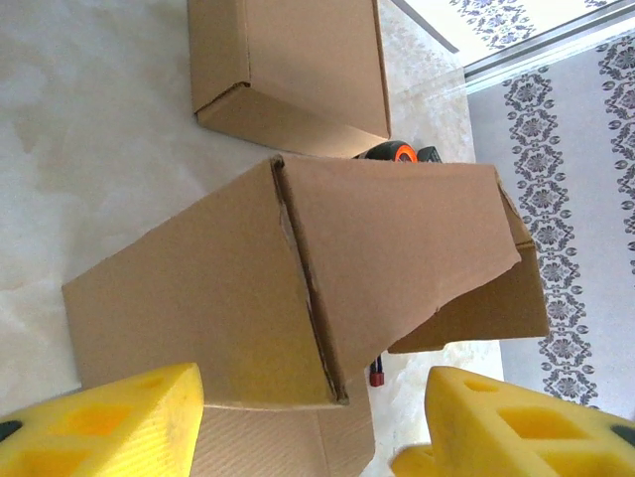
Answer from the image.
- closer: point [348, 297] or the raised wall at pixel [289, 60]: point [348, 297]
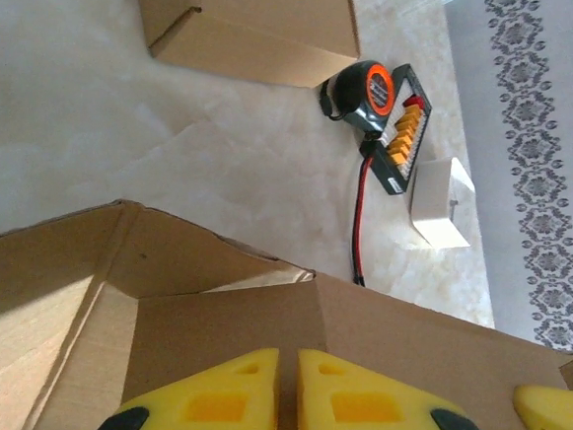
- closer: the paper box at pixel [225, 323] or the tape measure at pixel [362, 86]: the paper box
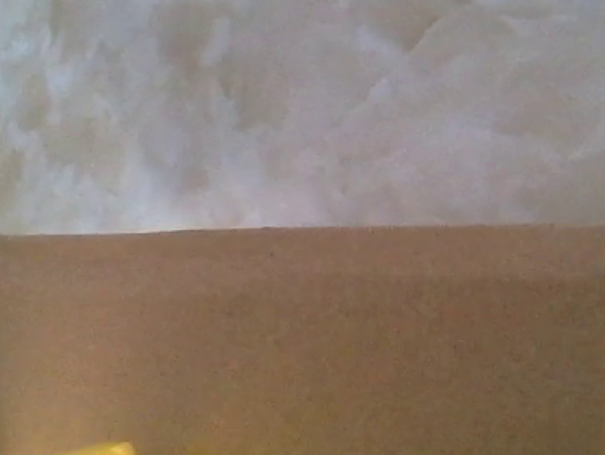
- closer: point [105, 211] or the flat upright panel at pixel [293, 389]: the flat upright panel at pixel [293, 389]
